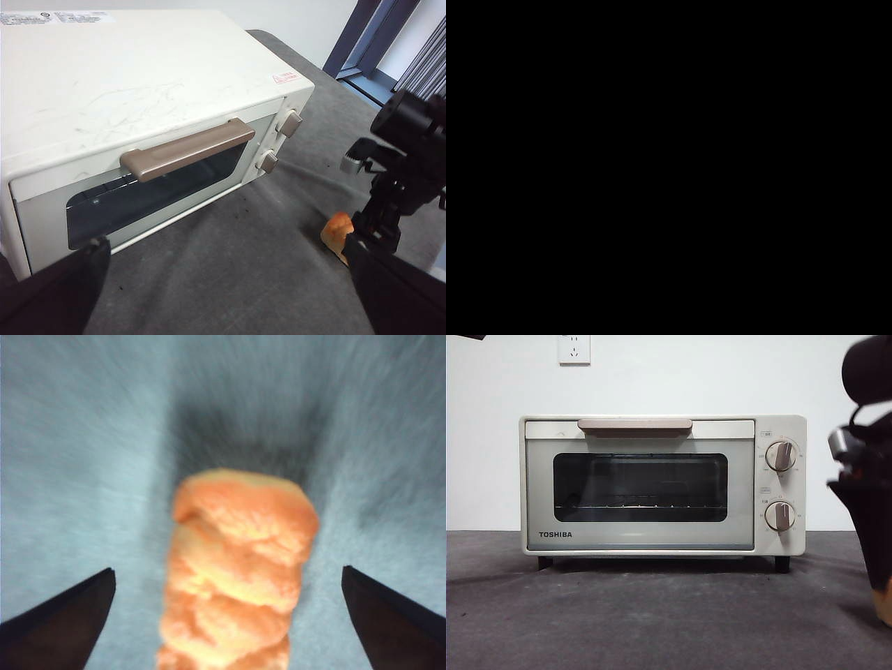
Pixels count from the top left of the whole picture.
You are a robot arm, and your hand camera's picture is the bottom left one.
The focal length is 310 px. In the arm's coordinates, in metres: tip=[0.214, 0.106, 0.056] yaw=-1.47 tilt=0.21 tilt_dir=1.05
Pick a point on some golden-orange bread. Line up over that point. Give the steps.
Golden-orange bread: at (237, 565)
Spot straight below the gripper: (230, 577)
Offset right in the picture ≈ 0.001 m
Offset up in the picture ≈ 0.005 m
Picture right, in the arm's axes = (cos(yaw), sin(yaw)) = (cos(-1.47), sin(-1.47)) = (0.101, -0.995)
Picture up, in the arm's axes = (-sin(yaw), cos(yaw)) = (0.995, 0.101)
Move = offset right × picture right + offset up × picture up = 0.001 × (0.101, -0.995) + 0.005 × (0.995, 0.101) = (0.005, 0.000) m
New position = tip + move = (0.214, 0.106) + (0.005, 0.000) = (0.219, 0.106) m
Distance to move = √(0.005² + 0.000²) = 0.005 m
Lined up to begin with (within 0.02 m)? 0.005 < 0.02, so yes
